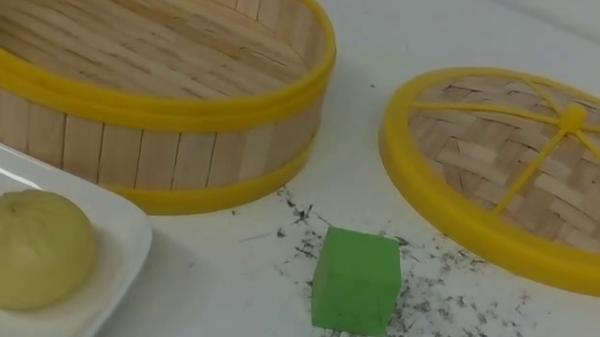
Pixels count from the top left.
### How far does the camera sit from the steamer basket located at (134, 49)? A rough figure will do.
516mm

### Determine whether the green cube is wider than 20mm. Write 1 for yes and 0 for no.
1

### Which of these two is further from the camera: the green cube, the woven lid?
the woven lid

